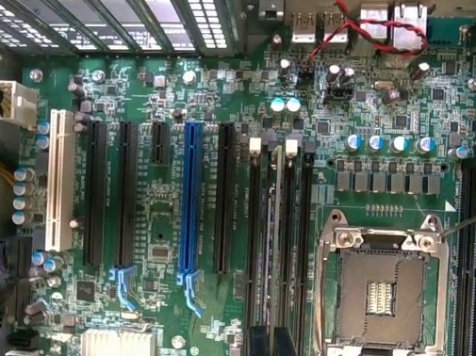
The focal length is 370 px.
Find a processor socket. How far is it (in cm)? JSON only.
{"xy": [382, 287], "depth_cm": 22.1}
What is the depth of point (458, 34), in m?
0.213
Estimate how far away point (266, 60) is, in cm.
22.8
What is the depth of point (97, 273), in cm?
23.6
